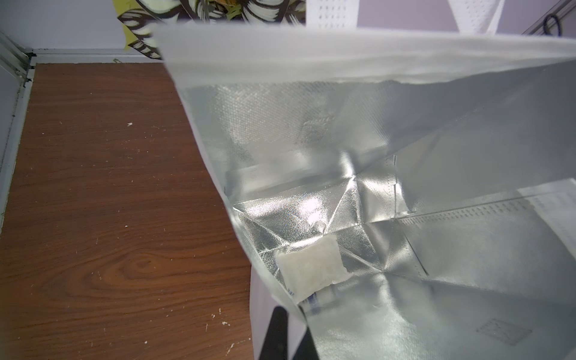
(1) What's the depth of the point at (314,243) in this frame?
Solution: 12.7 inches
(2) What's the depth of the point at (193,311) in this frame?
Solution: 11.4 inches
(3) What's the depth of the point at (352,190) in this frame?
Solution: 13.2 inches
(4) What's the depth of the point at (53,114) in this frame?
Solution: 13.8 inches
